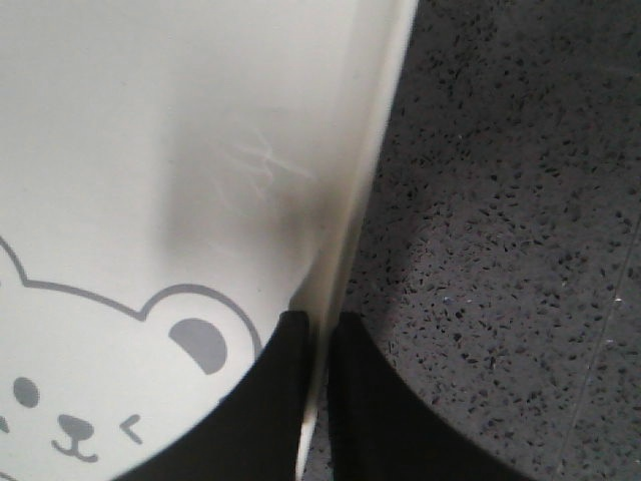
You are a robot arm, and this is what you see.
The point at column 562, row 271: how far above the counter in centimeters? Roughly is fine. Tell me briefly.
Its height is 0 cm.

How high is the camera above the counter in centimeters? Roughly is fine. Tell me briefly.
The camera is at 19 cm.

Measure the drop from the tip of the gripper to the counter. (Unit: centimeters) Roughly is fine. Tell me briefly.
The tips are 7 cm up.

